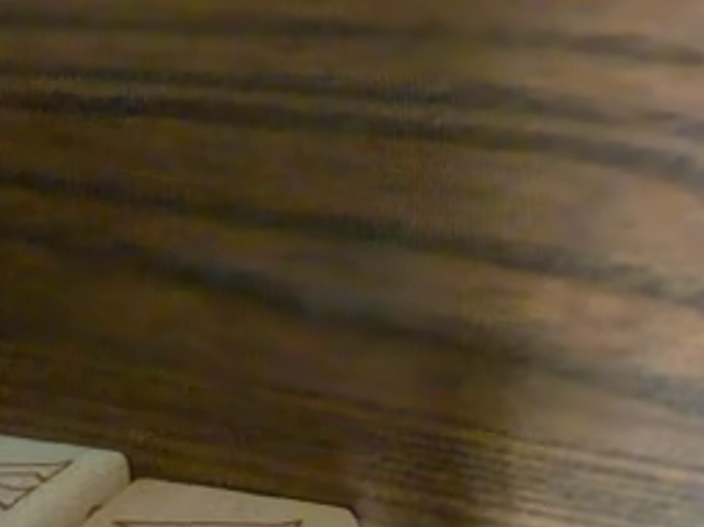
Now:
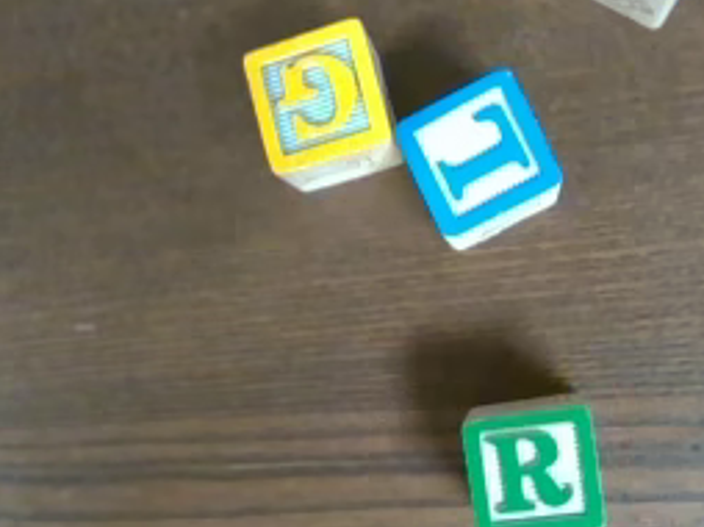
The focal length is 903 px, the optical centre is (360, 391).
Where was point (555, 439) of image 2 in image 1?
out of view
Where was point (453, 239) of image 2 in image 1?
out of view
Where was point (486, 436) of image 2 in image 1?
out of view
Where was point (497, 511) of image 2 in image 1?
out of view
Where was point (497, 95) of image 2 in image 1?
out of view
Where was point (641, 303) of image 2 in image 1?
out of view
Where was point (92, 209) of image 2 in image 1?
out of view
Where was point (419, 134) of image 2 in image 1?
out of view
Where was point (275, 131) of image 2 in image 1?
out of view
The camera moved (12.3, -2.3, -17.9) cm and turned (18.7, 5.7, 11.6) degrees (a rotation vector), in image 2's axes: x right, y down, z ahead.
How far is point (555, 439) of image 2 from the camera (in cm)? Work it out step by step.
Same point in image 1: out of view, so can't triangulate
Depth by eye ≈ 21.1 cm
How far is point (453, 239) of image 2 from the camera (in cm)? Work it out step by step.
Same point in image 1: out of view, so can't triangulate
Depth by eye ≈ 21.4 cm
